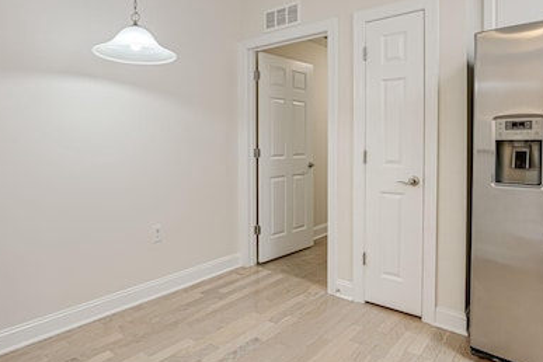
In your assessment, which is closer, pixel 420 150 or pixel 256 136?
pixel 420 150

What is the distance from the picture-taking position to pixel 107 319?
2613mm

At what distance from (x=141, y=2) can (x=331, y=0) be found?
1443 millimetres

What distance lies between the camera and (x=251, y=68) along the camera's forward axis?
3.46 m

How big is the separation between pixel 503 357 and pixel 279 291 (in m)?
1.53

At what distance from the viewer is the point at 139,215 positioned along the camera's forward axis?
282 cm

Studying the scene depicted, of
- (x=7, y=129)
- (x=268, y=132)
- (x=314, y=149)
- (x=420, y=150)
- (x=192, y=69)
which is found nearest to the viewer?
(x=7, y=129)

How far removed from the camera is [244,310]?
2.77 metres

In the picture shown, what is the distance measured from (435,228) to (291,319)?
1139 millimetres

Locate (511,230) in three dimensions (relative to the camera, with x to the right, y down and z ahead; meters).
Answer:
(1.25, 0.25, 2.04)

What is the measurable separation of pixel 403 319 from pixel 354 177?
101 centimetres

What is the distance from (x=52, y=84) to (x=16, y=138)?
1.28 feet

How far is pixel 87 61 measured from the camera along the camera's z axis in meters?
2.40

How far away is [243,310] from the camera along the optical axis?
2.77m

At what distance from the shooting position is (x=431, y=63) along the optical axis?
2410mm

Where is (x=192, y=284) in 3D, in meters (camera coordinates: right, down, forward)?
(-0.67, 0.85, 3.22)

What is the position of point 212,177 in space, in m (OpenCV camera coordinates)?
(-0.54, -0.04, 3.37)

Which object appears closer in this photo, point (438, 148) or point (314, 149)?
point (438, 148)

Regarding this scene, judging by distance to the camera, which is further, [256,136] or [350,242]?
[256,136]

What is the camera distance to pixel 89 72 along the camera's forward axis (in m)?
2.42

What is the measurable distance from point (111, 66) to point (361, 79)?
70.0 inches

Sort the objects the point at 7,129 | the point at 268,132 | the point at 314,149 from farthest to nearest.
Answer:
the point at 314,149 → the point at 268,132 → the point at 7,129

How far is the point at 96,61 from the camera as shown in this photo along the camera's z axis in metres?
2.44
